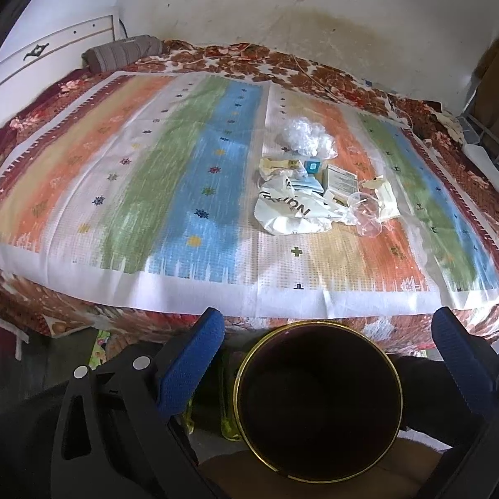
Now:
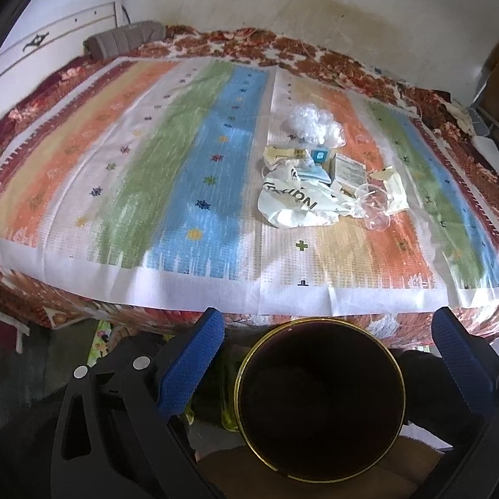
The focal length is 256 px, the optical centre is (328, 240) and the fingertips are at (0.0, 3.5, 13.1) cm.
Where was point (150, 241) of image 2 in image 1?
[152, 247]
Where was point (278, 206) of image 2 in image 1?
[274, 214]
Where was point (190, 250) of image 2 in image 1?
[190, 256]
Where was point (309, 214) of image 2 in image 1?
[303, 221]
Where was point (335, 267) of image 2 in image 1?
[329, 271]
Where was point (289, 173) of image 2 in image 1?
[284, 183]
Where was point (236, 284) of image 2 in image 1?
[235, 288]
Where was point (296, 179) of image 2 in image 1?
[290, 189]
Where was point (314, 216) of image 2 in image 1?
[307, 223]
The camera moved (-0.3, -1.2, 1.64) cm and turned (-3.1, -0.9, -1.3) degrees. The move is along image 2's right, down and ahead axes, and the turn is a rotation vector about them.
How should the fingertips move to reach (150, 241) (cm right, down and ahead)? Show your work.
Same point in image 1: (152, 247)
Lens distortion: too large to triangulate
Depth by eye ~ 26.7 cm
Right of the camera ~ -22.4 cm
Down from the camera ~ 0.1 cm
From the fingertips = (right, down, depth) - fingertips = (-22.4, 0.1, 26.7) - (0.0, 3.5, 13.1) = (-22.4, -3.4, 13.6) cm
Between the fingers? no
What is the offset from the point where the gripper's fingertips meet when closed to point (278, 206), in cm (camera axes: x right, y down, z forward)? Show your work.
Same point in image 1: (274, 214)
Lens distortion: small
With the camera's turn undone = (274, 214) rotated by (3.1, 0.9, 1.3) degrees = (279, 199)
Shift in y = 199 - 206 = -7 px, too small to triangulate
Depth by eye ~ 32.1 cm
Right of the camera = (x - centre x) * depth / focal length = (278 - 328) * 32.1 / 256 = -6.3 cm
Down from the camera = (y - centre y) * depth / focal length = (206 - 240) * 32.1 / 256 = -4.3 cm
From the fingertips = (right, down, depth) - fingertips = (-6.3, -4.3, 32.1) - (0.0, 3.5, 13.1) = (-6.3, -7.8, 19.0) cm
Between the fingers? no
